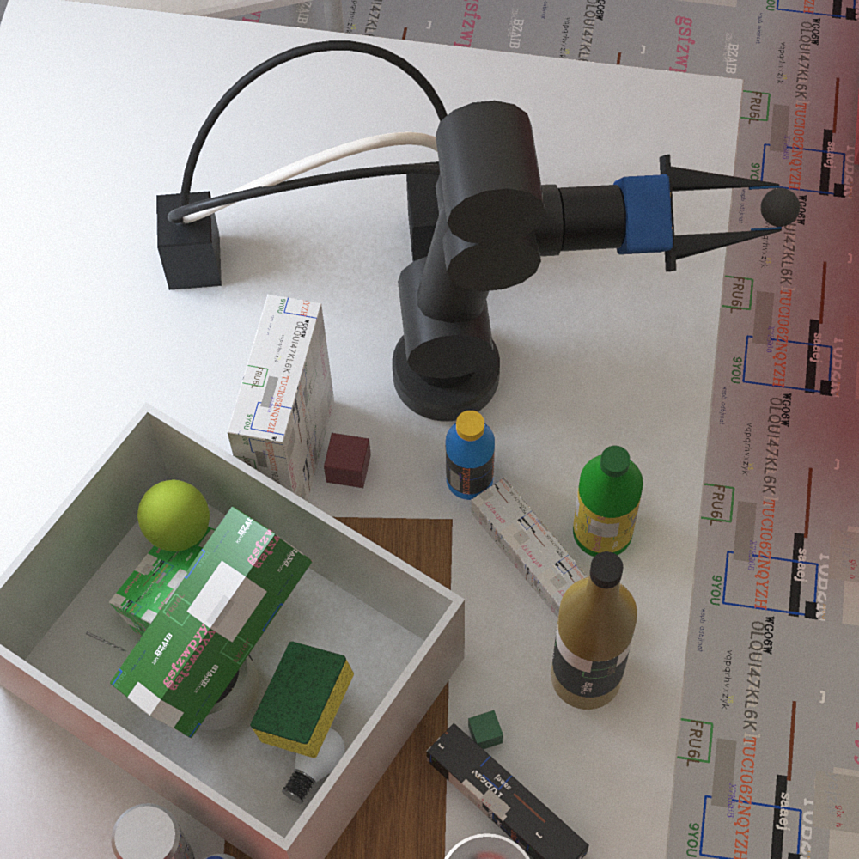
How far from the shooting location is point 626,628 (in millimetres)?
1729

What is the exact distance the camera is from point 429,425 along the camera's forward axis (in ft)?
6.736

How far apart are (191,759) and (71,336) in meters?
0.542

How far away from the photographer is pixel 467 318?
1.903 meters

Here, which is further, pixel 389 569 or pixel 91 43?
pixel 91 43

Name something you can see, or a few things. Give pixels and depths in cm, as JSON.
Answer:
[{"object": "cube", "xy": [485, 729], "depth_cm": 185.9}]

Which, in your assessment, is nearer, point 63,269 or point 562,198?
point 562,198

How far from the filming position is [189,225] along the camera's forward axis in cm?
206.6

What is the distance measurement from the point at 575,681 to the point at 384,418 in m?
0.406

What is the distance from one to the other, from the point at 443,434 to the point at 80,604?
44.7cm

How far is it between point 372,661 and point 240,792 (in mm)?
196

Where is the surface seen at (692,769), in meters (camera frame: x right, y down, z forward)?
(0.384, 0.496, 2.620)

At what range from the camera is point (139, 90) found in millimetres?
2276

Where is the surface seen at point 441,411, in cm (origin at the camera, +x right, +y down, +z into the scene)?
(1.4, -2.0, 203.0)

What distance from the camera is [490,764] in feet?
6.018

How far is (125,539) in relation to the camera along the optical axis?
6.531 feet

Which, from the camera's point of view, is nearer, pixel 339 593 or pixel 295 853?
pixel 295 853

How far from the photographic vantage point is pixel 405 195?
2197 mm
